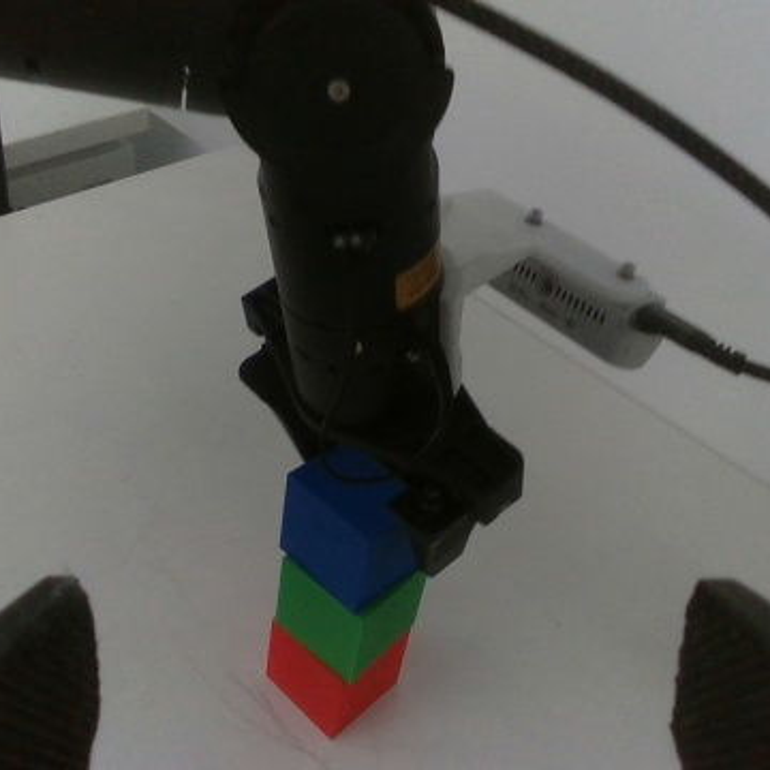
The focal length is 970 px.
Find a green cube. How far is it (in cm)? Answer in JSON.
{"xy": [345, 638], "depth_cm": 43.7}
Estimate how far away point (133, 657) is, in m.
0.514
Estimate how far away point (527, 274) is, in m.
0.358
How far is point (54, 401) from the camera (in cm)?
64.6
